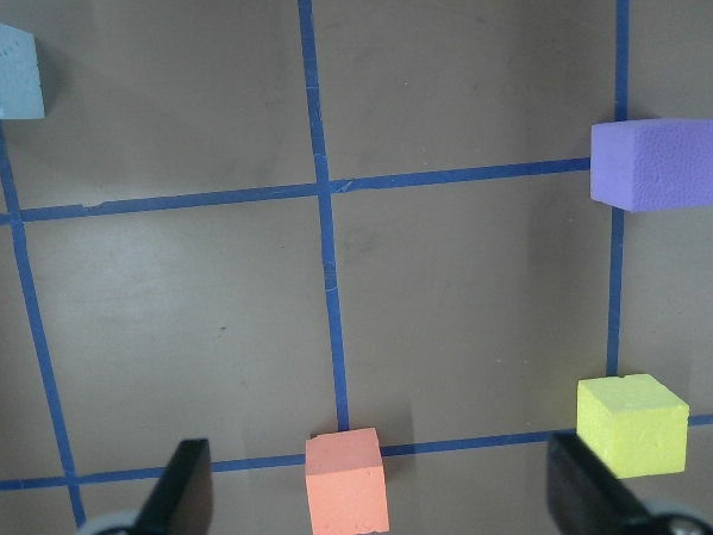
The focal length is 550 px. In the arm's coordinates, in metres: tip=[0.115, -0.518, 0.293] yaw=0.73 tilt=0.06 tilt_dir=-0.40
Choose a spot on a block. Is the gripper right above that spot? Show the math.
Block: pixel (632, 418)
Going straight down, the gripper lands at: (341, 262)
Error right in the picture ~ 0.219 m
Error up in the picture ~ -0.118 m
Picture right, in the arm's axes = (cos(yaw), sin(yaw)) = (cos(0.73), sin(0.73)) = (0.745, 0.667)
Picture up, in the arm's axes = (-sin(yaw), cos(yaw)) = (-0.667, 0.745)
Move = error right * picture right + error up * picture up = 0.219 * (0.745, 0.667) + (-0.118) * (-0.667, 0.745) = (0.242, 0.058) m
New position = tip + move = (0.115, -0.518) + (0.242, 0.058) = (0.357, -0.460) m
Length of the move = sqrt(0.242**2 + 0.058**2) = 0.249 m
Lined up (within 0.02 m)? 0.249 >= 0.02, so no
